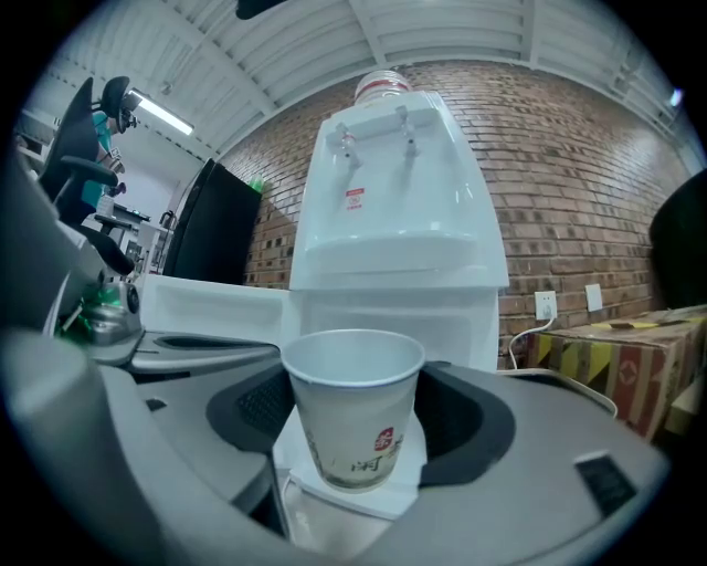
In this image, the depth of the spot at (392, 184) is roughly 251 millimetres.
Seen from the camera, the spot at (241, 146) lies at a depth of 1503 millimetres.
Seen from the camera, the spot at (443, 304) lies at a depth of 202 millimetres.
The Euclidean distance from the spot at (241, 146) to the spot at (392, 184) measures 2430 millimetres.
Looking at the spot at (220, 292) and the spot at (259, 262), the one further back is the spot at (259, 262).
From the viewpoint of this photo, the spot at (378, 296) is 235 millimetres away.
The depth of the spot at (413, 165) is 243 millimetres.
